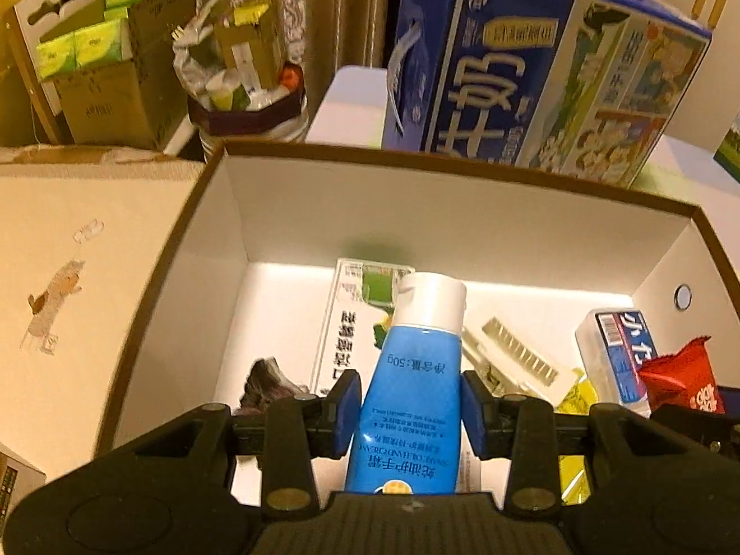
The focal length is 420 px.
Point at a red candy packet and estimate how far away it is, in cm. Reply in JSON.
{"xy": [681, 378], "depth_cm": 15.5}
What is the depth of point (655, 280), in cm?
31.6
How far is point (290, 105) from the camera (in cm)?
93.0
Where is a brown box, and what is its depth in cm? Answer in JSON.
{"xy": [252, 49], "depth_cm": 79.1}
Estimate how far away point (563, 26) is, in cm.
24.6
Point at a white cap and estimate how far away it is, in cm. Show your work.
Location: (429, 300)
Endpoints: (396, 296), (465, 306)
Apparent span = sqrt((465 - 396)^2 + (306 - 296)^2) = 70 px
Actual span: about 2.7 cm
Distance from the camera = focal length * actual span / apparent span = 420 * 2.7 / 70 = 16.2 cm
